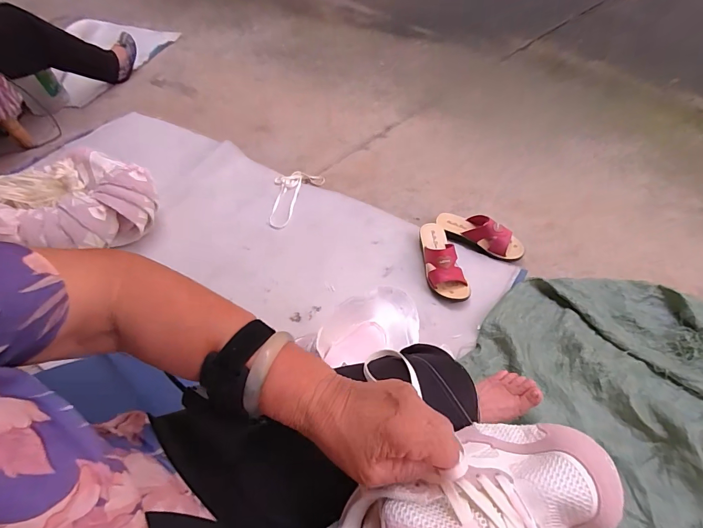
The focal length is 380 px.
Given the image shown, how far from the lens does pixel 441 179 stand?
116.4cm

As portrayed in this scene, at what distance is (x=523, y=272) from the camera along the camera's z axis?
927 millimetres

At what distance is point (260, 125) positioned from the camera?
50.42 inches

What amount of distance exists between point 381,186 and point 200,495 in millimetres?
973

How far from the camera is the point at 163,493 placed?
0.286 m

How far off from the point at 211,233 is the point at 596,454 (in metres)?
1.014

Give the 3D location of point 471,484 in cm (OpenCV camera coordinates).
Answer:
(9.0, 16.5, 28.4)

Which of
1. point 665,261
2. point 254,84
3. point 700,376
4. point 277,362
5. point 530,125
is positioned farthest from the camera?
point 254,84

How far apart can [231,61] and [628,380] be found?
1.830 metres

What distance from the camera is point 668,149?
3.944 ft

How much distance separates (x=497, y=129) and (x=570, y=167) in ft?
0.942

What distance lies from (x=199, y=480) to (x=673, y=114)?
1738 millimetres

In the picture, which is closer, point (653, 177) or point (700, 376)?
point (700, 376)

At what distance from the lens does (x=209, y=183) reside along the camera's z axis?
121.1 cm

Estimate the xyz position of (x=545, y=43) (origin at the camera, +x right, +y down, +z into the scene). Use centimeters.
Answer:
(90.3, -102.6, 177.1)

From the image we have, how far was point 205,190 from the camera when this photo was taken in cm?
119.5

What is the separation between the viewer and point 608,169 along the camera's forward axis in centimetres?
115.7

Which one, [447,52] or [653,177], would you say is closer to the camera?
[653,177]

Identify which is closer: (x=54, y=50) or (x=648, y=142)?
(x=648, y=142)

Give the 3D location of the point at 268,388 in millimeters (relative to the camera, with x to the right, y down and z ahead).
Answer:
(-60, 91, 278)

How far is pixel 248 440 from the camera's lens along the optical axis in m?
0.313

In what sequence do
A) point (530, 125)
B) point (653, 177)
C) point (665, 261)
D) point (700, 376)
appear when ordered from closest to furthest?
point (700, 376) → point (665, 261) → point (653, 177) → point (530, 125)

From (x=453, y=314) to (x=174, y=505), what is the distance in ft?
2.290
